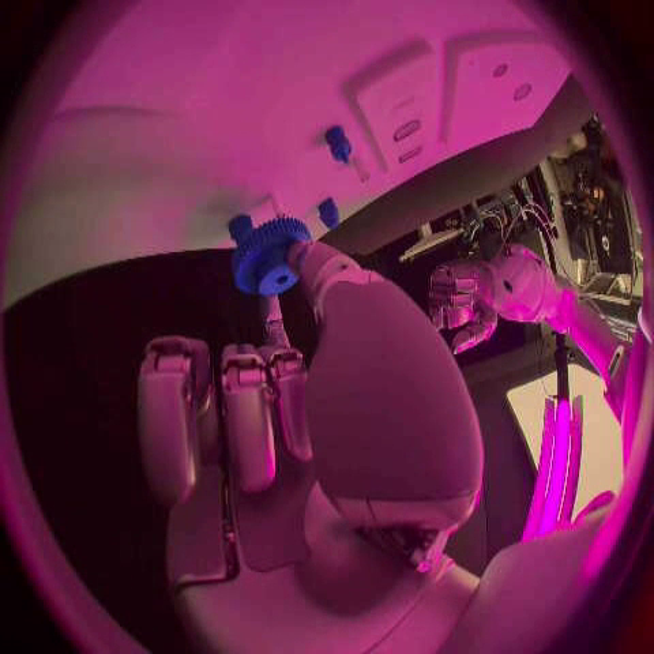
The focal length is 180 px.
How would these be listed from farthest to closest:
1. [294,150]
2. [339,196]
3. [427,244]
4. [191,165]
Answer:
1. [427,244]
2. [339,196]
3. [294,150]
4. [191,165]

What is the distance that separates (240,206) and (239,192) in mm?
15

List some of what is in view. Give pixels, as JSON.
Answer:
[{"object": "toothed wheel", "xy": [269, 254]}]

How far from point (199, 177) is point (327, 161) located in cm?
9.4

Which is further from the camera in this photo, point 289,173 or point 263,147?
point 289,173

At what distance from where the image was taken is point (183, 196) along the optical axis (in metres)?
0.084

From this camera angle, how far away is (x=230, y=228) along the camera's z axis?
13.7cm

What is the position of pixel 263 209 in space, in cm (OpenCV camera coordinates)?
(-5.2, -8.4, 14.7)

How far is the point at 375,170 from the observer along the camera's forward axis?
155mm

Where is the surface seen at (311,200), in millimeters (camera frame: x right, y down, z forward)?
(-11, -102, 170)

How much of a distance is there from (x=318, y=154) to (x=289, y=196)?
0.045 m

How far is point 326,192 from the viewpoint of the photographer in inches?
6.57

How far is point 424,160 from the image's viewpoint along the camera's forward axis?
0.151 metres

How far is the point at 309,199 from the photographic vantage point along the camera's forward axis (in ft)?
0.545

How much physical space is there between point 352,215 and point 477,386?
2.778 metres

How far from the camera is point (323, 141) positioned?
10.1 cm

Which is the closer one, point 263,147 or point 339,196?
point 263,147

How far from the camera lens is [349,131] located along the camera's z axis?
0.320 ft
